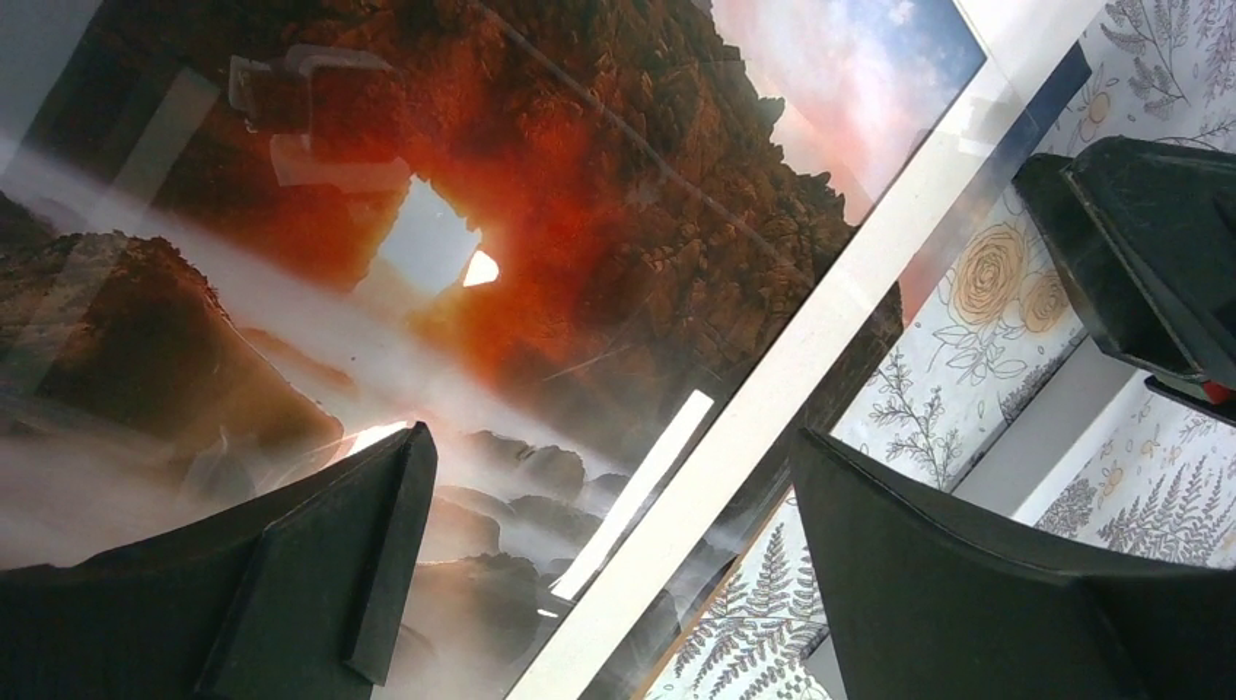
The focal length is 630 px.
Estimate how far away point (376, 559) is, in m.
0.11
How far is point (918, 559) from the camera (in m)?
0.09
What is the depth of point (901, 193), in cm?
20.3
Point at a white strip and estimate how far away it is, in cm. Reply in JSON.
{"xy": [662, 452], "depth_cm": 20.1}
